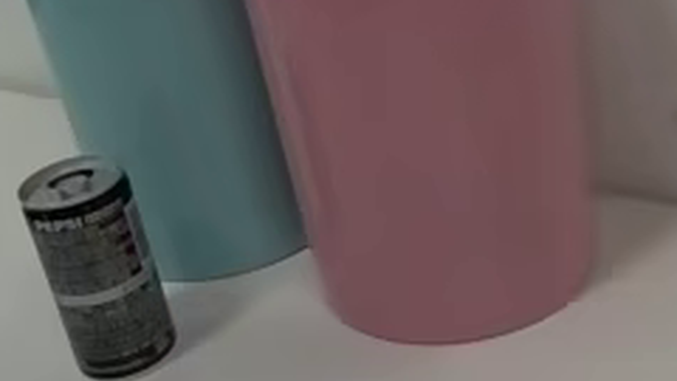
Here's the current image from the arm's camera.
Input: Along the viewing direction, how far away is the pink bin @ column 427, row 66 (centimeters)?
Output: 47.0 cm.
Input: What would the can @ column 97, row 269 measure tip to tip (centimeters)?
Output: 11.1 cm.
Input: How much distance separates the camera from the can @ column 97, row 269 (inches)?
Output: 20.7 in.
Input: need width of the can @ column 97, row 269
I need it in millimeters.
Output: 50 mm.
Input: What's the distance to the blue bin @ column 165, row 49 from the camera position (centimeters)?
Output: 56.8 cm.
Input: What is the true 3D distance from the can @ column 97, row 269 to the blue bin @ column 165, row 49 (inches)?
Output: 4.6 in.
